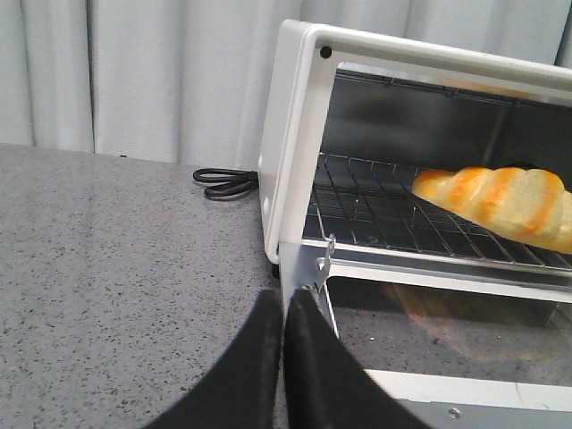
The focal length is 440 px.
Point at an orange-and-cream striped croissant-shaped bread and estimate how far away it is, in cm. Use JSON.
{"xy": [521, 205], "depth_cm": 33.0}
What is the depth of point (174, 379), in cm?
26.2
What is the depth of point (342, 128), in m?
0.527
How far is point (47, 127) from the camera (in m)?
0.578
